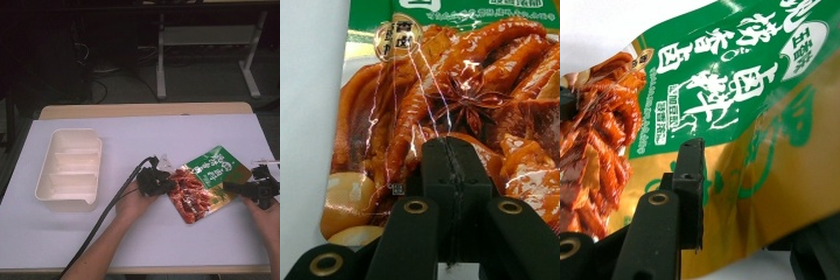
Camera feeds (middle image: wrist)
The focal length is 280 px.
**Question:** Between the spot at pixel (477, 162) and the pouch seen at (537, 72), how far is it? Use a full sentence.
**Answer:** The estimated distance from the spot at pixel (477, 162) to the pouch seen at (537, 72) is 6.3 centimetres.

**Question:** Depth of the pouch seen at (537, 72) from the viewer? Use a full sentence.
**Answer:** The estimated depth of the pouch seen at (537, 72) from the camera is 12.2 centimetres.

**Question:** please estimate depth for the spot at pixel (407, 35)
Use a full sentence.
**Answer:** From the viewpoint of this photo, the spot at pixel (407, 35) is 13.3 centimetres away.

